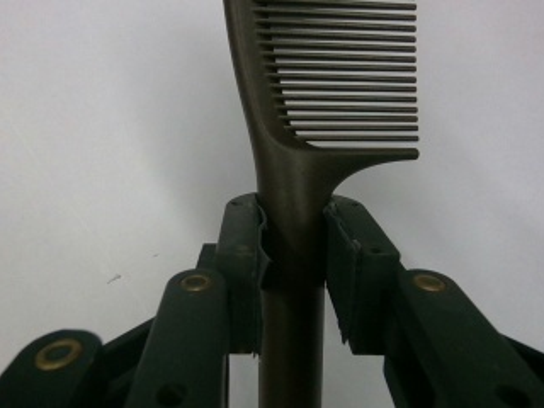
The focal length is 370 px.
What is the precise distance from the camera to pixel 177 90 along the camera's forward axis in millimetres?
170

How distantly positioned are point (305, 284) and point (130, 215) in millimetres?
95

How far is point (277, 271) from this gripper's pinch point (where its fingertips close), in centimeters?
2.1

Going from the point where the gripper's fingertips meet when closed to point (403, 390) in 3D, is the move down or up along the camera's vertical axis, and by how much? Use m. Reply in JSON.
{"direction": "down", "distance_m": 0.024}

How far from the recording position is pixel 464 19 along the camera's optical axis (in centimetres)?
18.4

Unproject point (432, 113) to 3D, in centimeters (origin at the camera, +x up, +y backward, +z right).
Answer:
(4.2, -17.2, 7.4)

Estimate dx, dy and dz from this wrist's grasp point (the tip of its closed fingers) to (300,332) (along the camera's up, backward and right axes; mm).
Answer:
(-24, 20, 2)

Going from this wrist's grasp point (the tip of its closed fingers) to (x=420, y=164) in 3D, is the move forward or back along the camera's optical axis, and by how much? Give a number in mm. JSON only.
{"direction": "forward", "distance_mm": 54}

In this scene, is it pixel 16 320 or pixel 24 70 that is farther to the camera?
pixel 24 70

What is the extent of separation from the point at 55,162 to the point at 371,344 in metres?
0.15

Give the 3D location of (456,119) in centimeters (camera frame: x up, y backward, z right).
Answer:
(3.9, -17.2, 8.5)

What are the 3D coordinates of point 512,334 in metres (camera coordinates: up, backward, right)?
(-0.053, -0.153, 0.098)

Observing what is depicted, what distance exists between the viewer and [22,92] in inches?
6.57

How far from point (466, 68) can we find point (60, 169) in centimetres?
19.4

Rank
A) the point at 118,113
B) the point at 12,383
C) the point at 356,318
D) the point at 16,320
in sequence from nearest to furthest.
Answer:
the point at 12,383
the point at 356,318
the point at 16,320
the point at 118,113

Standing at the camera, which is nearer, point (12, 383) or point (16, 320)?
point (12, 383)

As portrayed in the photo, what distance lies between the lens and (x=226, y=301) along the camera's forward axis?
2.64 inches

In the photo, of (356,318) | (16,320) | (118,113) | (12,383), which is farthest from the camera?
(118,113)

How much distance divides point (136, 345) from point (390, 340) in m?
0.05

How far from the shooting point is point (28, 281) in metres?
0.15

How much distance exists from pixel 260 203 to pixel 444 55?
13.8 cm

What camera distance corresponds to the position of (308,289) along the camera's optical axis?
0.09 metres

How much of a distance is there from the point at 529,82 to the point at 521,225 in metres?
0.07

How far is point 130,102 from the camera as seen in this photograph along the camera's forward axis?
0.17 m

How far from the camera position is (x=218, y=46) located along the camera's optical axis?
17.6 centimetres

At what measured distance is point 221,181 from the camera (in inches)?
6.36

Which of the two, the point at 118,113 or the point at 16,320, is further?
the point at 118,113
